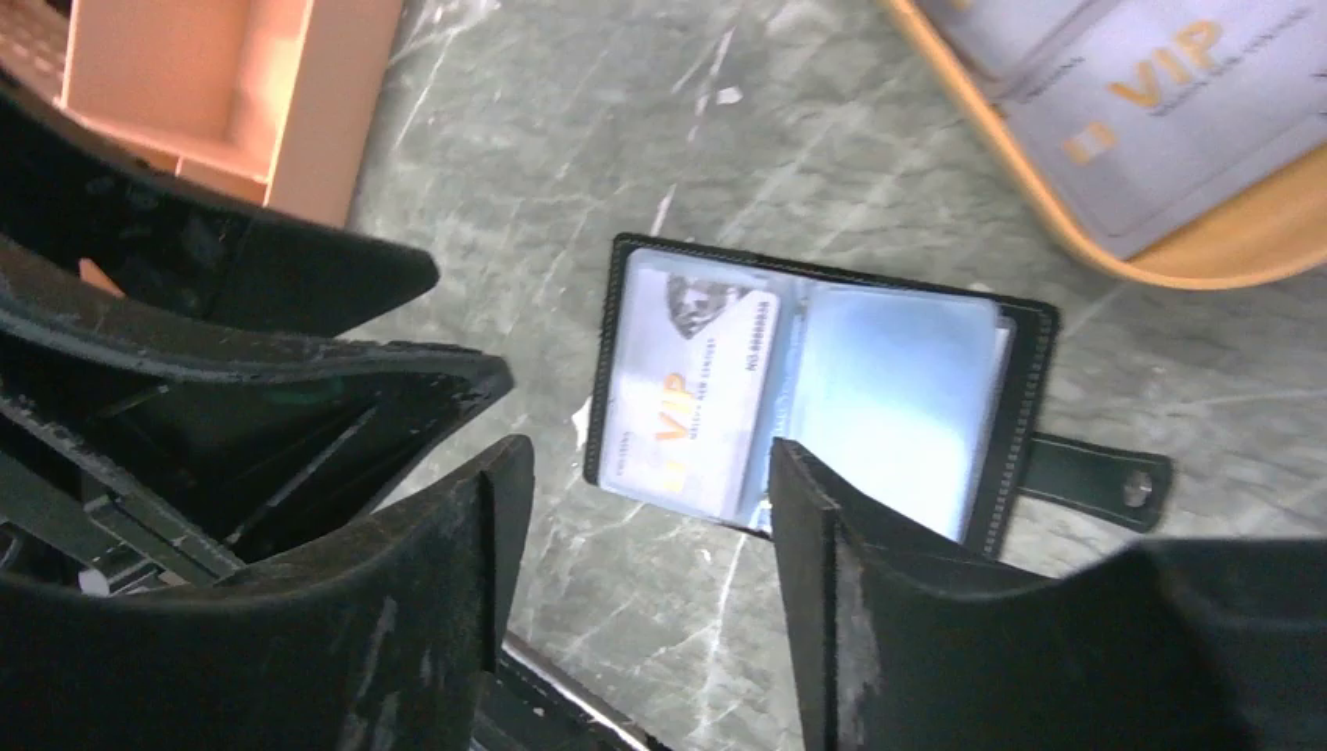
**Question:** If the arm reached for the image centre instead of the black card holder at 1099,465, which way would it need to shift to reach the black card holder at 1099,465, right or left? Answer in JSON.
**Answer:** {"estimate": "right"}

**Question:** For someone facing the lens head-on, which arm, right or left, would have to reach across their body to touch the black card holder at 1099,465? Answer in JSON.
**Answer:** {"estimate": "right"}

